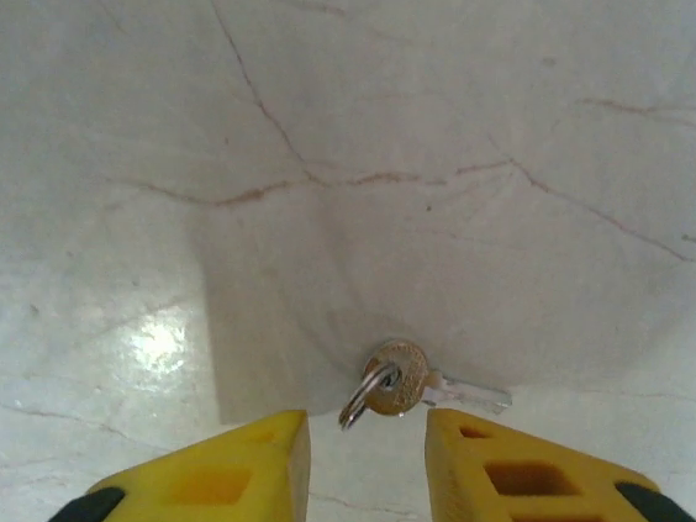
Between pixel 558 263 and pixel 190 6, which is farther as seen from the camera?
pixel 558 263

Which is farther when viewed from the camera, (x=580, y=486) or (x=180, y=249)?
(x=180, y=249)

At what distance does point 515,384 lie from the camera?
10.3cm

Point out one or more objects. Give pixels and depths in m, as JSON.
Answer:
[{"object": "small grey key", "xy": [402, 381], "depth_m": 0.097}]

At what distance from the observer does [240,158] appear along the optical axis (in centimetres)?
8.1

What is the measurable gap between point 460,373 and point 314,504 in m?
0.046

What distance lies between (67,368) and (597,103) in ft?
0.354

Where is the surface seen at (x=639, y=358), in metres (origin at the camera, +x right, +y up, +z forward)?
(0.064, -0.021, 0.104)

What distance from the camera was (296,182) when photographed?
0.272ft

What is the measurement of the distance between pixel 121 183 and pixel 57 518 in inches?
1.92

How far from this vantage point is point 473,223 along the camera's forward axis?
3.49 inches

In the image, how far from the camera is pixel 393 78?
0.078 m

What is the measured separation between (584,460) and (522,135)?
5.3cm

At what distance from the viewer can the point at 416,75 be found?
0.078 metres

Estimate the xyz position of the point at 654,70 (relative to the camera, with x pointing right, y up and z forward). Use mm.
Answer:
(53, 33, 81)

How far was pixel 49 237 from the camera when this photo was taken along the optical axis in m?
0.083

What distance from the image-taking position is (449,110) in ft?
0.264

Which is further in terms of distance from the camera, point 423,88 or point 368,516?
point 368,516
